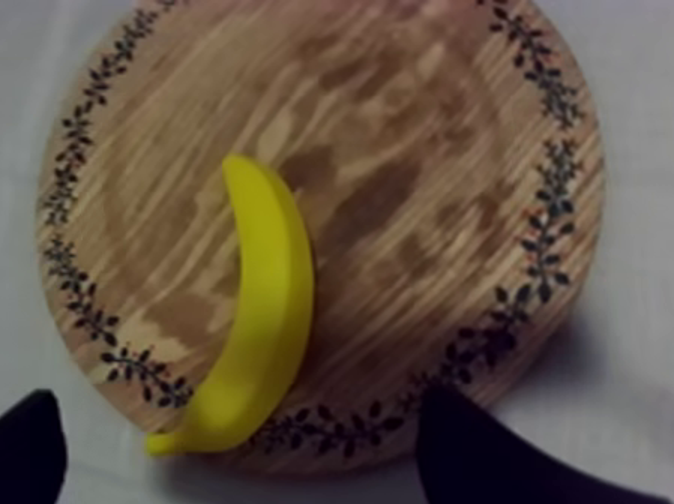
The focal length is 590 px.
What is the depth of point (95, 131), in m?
0.33
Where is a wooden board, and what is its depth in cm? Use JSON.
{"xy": [409, 102], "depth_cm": 27.6}
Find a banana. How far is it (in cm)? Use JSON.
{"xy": [240, 392], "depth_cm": 23.6}
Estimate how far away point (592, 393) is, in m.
0.22
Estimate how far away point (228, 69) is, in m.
0.31
